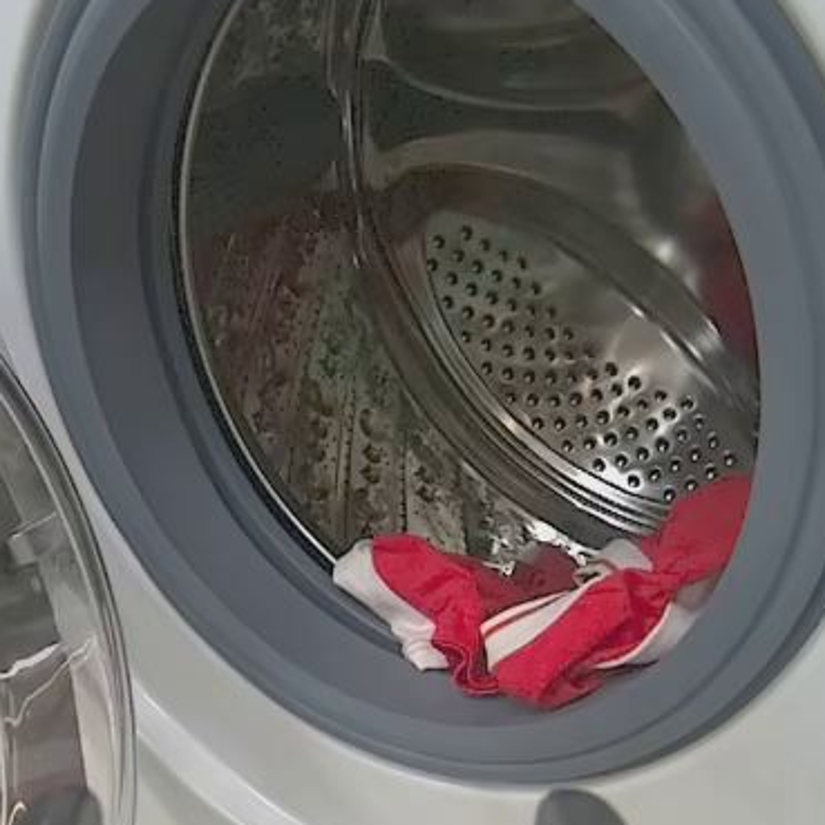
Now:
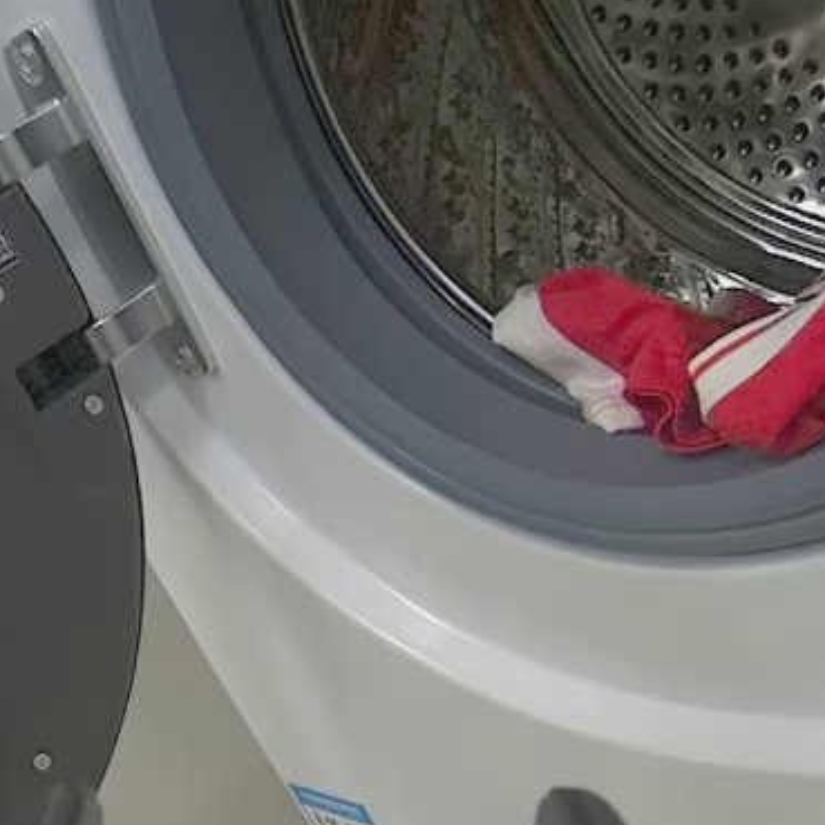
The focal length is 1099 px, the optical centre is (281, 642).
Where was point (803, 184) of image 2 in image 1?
[604, 457]
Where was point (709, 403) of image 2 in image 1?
[494, 660]
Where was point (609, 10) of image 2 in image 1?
[455, 300]
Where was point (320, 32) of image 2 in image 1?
[214, 317]
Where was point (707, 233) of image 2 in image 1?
[527, 486]
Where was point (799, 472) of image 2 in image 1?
[555, 725]
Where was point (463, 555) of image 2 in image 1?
[298, 754]
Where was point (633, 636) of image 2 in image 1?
out of view
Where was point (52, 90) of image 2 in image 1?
out of view
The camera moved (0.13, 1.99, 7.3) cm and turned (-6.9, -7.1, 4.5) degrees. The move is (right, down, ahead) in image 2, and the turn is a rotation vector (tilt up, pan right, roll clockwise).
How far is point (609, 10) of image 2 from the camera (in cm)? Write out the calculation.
Same point in image 1: (455, 300)
Lens distortion: too large to triangulate
Depth ≈ 52.1 cm
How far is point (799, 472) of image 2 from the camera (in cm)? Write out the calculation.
Same point in image 1: (555, 725)
Lens distortion: small
With the camera's turn undone = (555, 725) rotated by (6.9, 7.1, -4.5) degrees = (706, 565)
Parallax in x = 706 - 799 = -93 px
Pixels from centre = 706 - 281 = 425 px
Depth = (focal length · move right - pixels from centre · move ahead) / parallax = (1099 · 0.13 - 425 · 7.3) / (-93) = (142.87 - 3102.5) / (-93) = -2959.63 / (-93) = 31.8 cm
